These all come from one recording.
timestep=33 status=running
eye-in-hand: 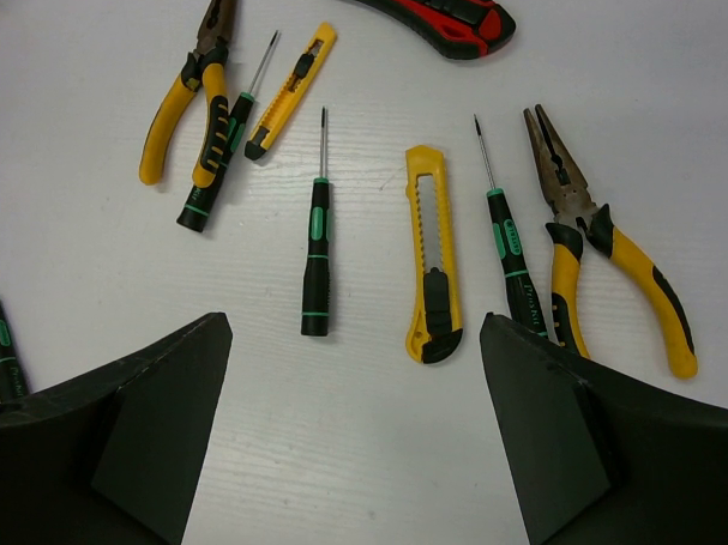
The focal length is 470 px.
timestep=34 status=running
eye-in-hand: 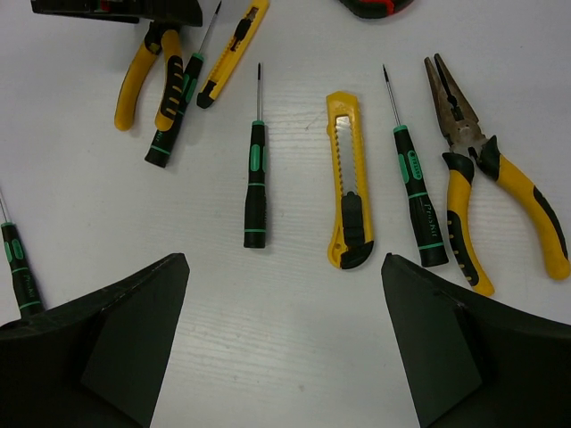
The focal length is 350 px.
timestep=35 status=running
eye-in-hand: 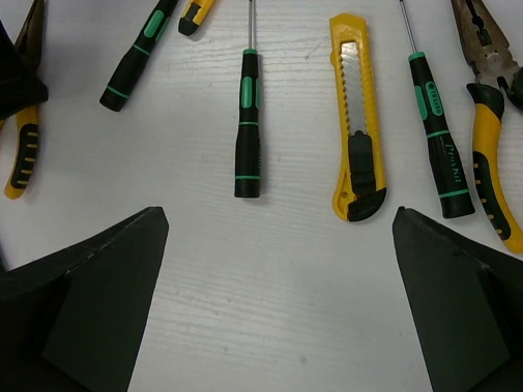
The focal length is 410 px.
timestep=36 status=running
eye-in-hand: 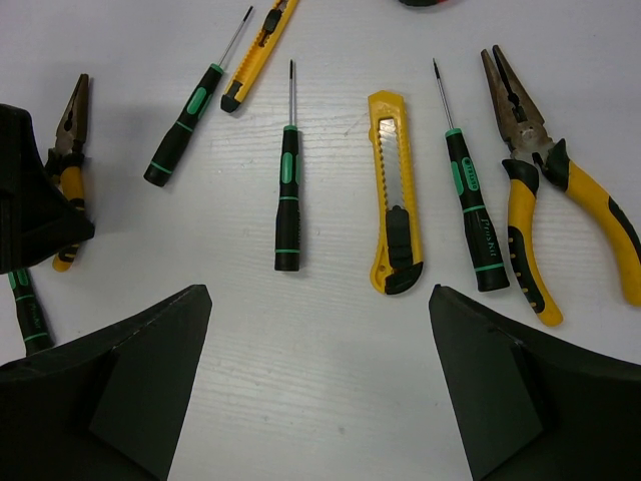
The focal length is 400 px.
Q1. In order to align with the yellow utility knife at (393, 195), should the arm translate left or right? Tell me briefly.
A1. Right, no doubt.

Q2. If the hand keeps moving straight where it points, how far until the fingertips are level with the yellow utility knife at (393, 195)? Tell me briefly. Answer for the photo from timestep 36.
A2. 10.0 cm.

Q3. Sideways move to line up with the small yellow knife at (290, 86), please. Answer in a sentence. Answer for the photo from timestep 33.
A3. My estimate is 4.1 cm to the left.

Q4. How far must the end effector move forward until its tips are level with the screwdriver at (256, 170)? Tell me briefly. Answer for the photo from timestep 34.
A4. Close to 11.4 cm.

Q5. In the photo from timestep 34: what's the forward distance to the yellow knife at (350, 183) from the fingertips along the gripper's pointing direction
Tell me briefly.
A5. Around 9.9 cm forward.

